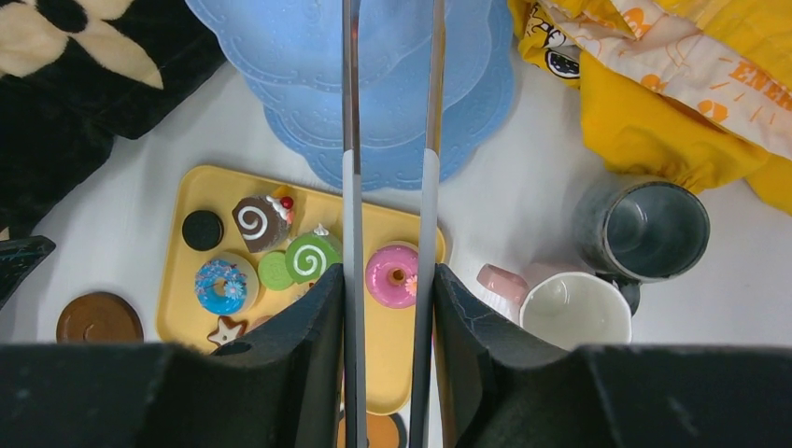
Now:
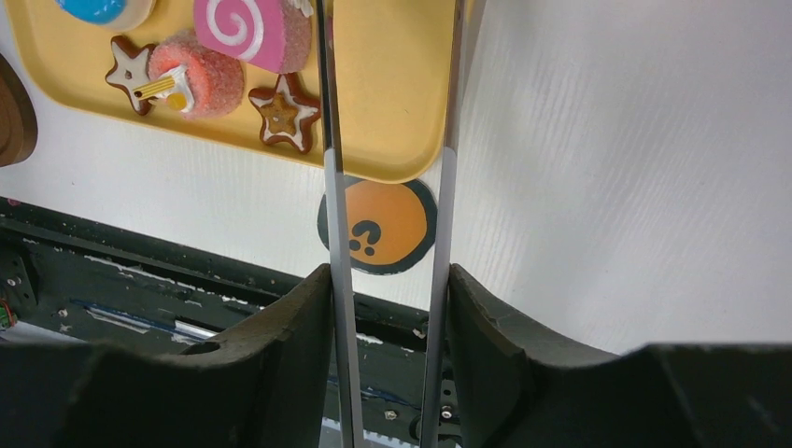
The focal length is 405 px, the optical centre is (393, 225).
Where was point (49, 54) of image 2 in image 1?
[173, 319]
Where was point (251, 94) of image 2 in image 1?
hidden
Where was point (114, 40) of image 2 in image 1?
[220, 318]
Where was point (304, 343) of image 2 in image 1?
on the gripper
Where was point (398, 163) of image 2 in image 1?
[385, 402]
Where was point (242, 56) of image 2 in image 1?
hidden
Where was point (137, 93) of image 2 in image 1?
hidden
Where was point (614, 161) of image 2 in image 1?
hidden
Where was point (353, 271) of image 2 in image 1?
out of view
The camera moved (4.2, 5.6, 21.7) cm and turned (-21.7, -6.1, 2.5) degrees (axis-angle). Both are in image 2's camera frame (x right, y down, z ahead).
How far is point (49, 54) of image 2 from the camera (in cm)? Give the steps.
In image 1: (173, 319)
Lens distortion: small
Without the rotation = (173, 319) rotated by (21.7, 6.1, -2.5) degrees = (230, 171)
Disparity in x = 230 - 49 = 181 px
Pixels from centre = 230 - 393 = -163 px
Depth = (focal length × move right - pixels from centre × move ahead) / disparity = (405 × 4.2 - (-163) × 21.7) / 181 = (1701 - (-3537.1)) / 181 = 5238.1 / 181 = 28.9 cm
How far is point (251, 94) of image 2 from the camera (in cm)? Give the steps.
In image 1: hidden, so can't triangulate
Depth by eye ≈ 25.8 cm
